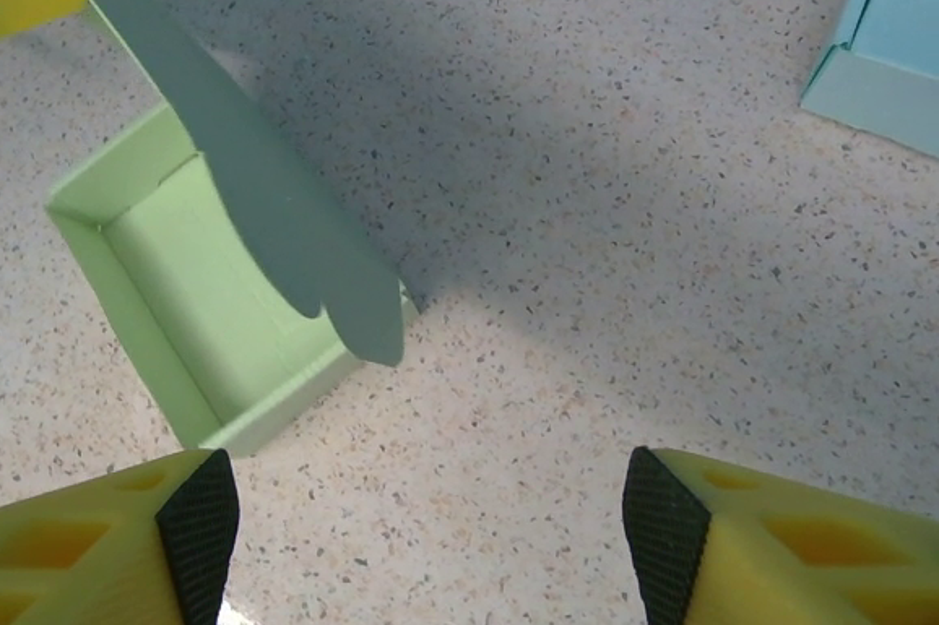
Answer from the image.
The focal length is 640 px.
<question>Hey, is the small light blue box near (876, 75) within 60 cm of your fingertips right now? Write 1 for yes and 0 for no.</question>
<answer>1</answer>
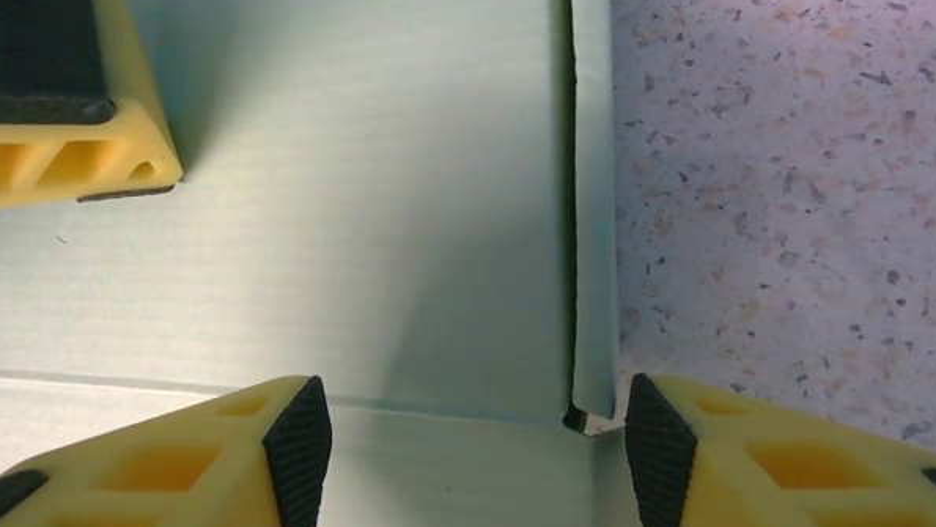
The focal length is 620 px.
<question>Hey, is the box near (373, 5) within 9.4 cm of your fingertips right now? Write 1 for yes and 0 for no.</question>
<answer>1</answer>
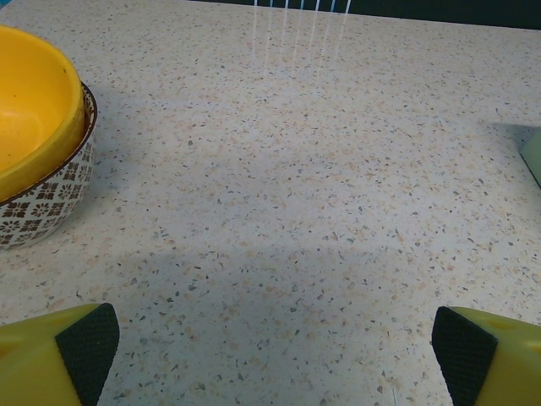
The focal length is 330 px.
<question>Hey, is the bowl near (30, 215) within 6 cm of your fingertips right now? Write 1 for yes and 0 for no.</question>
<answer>0</answer>
